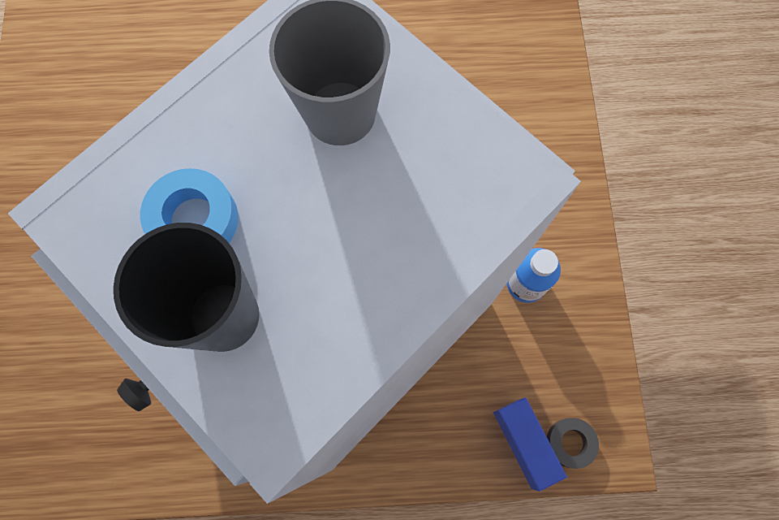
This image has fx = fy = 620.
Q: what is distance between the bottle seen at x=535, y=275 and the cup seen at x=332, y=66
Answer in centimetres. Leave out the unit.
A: 41.1
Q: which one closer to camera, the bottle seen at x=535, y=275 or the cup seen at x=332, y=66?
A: cup
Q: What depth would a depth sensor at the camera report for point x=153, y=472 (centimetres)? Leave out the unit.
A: 78.1
